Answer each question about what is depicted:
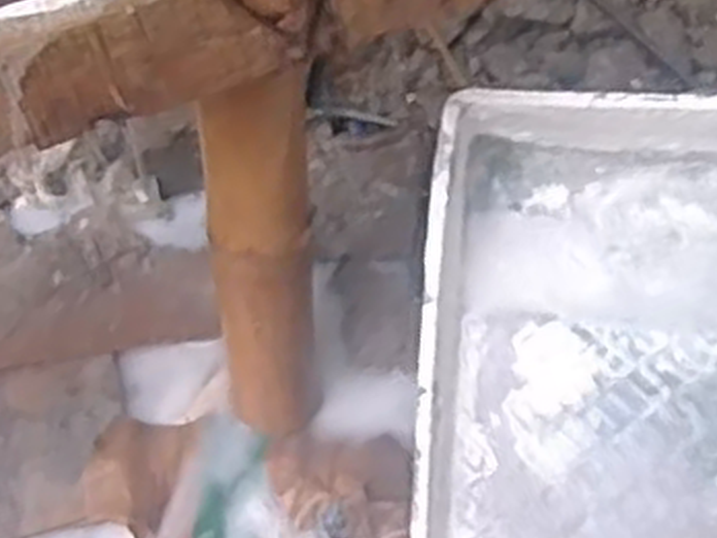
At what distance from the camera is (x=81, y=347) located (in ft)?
2.48

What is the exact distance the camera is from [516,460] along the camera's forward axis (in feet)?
2.03

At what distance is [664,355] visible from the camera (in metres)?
0.63

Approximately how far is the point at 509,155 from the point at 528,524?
8.34 inches

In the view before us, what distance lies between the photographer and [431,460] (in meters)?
0.60

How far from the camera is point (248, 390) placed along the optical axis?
712 millimetres

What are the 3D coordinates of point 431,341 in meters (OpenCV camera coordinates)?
(0.037, 0.037, 0.611)

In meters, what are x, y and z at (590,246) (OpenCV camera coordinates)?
(0.131, -0.014, 0.675)

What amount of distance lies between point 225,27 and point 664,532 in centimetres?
33.5

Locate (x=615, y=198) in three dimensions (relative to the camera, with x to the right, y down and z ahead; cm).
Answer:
(14.7, -4.1, 68.4)

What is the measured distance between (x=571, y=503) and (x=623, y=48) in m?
0.37

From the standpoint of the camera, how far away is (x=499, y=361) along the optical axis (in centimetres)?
63.5

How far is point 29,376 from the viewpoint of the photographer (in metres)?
0.74

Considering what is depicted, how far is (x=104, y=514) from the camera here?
68.7cm

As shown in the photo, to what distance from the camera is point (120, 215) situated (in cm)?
80.9

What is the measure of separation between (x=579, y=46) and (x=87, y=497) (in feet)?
1.54
